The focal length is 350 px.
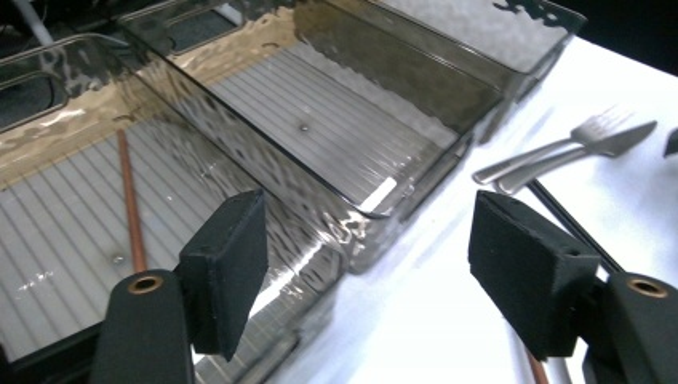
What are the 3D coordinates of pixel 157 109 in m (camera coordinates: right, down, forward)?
(-0.124, -0.056, 0.237)

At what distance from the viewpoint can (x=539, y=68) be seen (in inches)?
11.07

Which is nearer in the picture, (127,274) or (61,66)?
(127,274)

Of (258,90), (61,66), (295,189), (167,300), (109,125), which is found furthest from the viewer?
(258,90)

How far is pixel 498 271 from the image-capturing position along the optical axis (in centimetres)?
8.6

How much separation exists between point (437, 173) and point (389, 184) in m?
0.070

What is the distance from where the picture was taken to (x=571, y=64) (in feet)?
1.347

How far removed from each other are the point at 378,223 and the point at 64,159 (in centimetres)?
25.9

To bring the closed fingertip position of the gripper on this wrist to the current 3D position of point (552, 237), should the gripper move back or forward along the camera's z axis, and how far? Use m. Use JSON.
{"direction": "back", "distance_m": 0.041}

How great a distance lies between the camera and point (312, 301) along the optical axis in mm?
147

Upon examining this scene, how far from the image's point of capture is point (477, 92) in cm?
28.4

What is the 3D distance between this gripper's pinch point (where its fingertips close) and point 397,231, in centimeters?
12.0

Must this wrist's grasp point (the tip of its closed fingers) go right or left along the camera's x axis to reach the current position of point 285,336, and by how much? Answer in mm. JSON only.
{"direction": "left", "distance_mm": 31}

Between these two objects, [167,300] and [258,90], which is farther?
[258,90]

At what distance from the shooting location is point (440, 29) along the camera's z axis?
0.428 m

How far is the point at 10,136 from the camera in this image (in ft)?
0.832

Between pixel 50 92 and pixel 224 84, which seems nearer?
pixel 50 92

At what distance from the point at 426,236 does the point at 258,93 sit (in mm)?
208

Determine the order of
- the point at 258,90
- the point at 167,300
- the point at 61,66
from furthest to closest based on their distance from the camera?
the point at 258,90
the point at 61,66
the point at 167,300

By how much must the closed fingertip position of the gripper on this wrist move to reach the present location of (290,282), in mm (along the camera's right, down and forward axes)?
(-42, 52, 115)

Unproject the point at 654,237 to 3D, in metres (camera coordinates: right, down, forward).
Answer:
(0.254, 0.037, 0.277)

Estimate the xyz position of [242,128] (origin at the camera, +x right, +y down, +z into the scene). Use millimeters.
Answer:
(-60, -39, 217)

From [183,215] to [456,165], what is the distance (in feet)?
0.678

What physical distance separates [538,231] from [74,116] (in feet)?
1.088

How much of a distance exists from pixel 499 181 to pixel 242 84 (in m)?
0.257

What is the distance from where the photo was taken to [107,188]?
0.853ft

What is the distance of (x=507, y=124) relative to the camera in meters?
0.343
